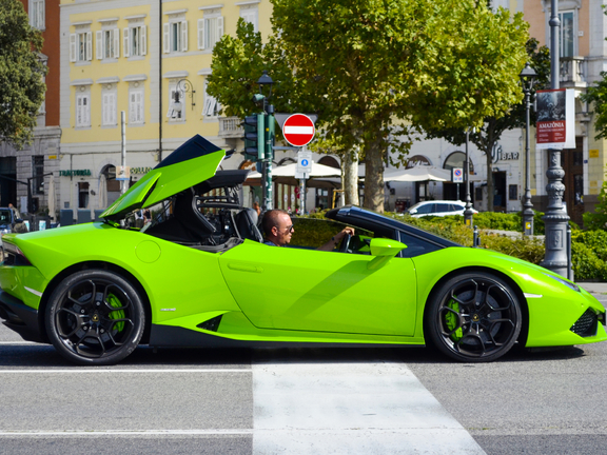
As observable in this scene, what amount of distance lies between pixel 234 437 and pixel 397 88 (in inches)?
785

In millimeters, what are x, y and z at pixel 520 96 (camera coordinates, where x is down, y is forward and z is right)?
(-3903, 26992, 6442)

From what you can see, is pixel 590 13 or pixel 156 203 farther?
pixel 590 13

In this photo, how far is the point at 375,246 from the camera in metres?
6.53

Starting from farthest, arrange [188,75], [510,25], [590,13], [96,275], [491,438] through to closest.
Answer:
1. [188,75]
2. [590,13]
3. [510,25]
4. [96,275]
5. [491,438]

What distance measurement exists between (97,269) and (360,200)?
37141 mm

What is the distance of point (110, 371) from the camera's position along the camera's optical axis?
6.45 meters

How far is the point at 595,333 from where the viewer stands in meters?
6.79

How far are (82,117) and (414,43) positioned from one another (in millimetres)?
34222

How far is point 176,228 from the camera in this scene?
6.80m

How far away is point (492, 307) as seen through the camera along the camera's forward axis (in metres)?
6.60

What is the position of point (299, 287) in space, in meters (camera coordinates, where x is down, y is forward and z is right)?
(0.43, 6.53, -0.03)

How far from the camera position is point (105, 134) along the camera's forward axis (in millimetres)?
52549

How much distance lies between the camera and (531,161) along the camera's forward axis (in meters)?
42.0

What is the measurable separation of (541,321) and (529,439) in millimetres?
2216

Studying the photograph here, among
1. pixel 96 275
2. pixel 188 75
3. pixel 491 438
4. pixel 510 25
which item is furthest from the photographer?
pixel 188 75

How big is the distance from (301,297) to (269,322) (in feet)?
0.98

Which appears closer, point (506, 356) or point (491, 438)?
point (491, 438)

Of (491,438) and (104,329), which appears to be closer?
(491,438)

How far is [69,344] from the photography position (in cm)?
655

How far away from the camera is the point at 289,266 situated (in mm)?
6562

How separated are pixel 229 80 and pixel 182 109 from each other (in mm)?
25555

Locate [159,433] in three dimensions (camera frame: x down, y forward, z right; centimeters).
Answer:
(106, 466, -74)
